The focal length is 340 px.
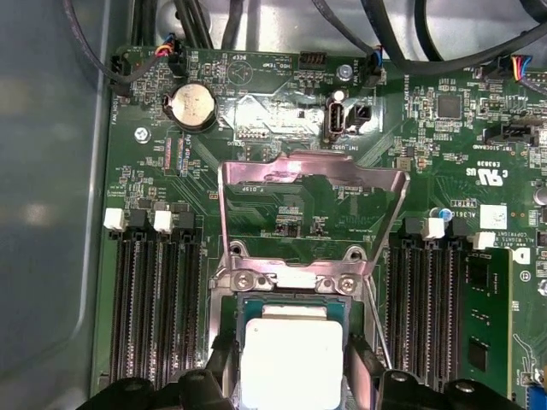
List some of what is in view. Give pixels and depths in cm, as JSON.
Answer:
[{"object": "raised metal load plate", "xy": [312, 181], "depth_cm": 16.0}, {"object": "green motherboard", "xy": [427, 145], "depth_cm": 16.2}, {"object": "cpu", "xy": [291, 352], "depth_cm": 14.7}]

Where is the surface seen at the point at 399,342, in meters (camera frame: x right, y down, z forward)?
(0.058, 0.062, 0.154)

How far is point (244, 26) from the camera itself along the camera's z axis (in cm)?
17.9

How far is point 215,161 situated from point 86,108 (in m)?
0.059

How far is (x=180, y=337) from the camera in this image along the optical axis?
0.502 ft

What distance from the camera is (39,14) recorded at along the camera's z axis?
11.4 cm

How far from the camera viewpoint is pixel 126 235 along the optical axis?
14.8 cm

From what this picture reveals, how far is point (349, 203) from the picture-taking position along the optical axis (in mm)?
160

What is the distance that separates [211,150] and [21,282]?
3.53 inches

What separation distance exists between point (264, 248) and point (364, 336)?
0.201 ft

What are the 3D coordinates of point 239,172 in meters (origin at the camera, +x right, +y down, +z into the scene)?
(-0.010, -0.012, 0.108)

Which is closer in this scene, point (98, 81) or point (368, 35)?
point (98, 81)

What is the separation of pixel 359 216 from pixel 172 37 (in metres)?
0.115

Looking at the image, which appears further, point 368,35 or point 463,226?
point 368,35

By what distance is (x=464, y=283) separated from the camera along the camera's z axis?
151 mm

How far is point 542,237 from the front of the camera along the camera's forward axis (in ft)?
0.524

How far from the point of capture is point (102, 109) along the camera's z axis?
6.14 inches

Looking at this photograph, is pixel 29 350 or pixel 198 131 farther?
pixel 198 131
